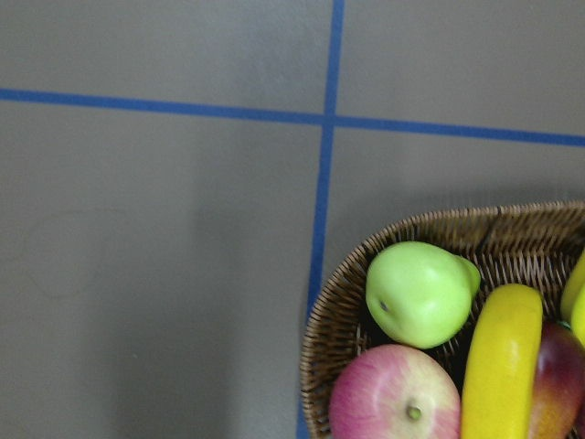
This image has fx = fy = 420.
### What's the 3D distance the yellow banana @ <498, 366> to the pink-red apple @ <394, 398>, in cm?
approx 6.8 centimeters

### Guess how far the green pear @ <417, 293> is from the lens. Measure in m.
It's about 0.268 meters away.

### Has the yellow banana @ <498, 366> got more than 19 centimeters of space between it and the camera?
Yes

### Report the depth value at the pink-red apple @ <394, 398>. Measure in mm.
Close to 255 millimeters.

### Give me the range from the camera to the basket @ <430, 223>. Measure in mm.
Somewhere near 307 millimeters.

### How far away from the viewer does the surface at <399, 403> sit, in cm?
Maybe 25.4 centimeters.

